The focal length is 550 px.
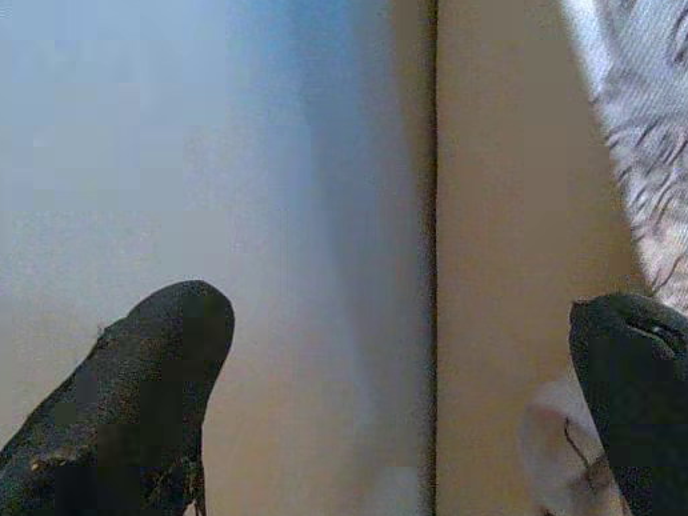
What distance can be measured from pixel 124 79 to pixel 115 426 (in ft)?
0.669

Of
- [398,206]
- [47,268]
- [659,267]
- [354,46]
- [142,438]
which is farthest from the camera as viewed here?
[398,206]

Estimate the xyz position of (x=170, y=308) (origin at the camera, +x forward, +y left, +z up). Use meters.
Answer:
(0.086, 0.027, -0.008)

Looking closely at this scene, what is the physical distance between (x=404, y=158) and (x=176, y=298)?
0.963 ft

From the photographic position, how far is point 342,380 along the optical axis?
443 millimetres

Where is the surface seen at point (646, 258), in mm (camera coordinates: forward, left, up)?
(197, -111, 0)

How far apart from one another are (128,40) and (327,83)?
4.27 inches

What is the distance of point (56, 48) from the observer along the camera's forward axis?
0.210 m

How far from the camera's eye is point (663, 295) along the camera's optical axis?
0.666ft

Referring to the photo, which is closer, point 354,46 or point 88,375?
point 88,375

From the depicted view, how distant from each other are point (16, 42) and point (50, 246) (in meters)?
0.086

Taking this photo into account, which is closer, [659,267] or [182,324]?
[182,324]

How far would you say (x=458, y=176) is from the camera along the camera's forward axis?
345mm

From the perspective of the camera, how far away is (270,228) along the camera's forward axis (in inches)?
12.69

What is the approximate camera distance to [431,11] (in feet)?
1.049

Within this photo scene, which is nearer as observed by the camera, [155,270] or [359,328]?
[155,270]

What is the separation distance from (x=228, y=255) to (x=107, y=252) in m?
0.068

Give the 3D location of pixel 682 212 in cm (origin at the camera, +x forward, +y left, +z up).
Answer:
(19.5, -12.4, 1.7)

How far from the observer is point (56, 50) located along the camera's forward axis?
8.30 inches

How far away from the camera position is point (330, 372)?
427mm

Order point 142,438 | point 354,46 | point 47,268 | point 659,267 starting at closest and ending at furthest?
point 142,438, point 659,267, point 47,268, point 354,46

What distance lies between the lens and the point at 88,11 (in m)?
0.212

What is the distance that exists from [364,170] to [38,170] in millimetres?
186
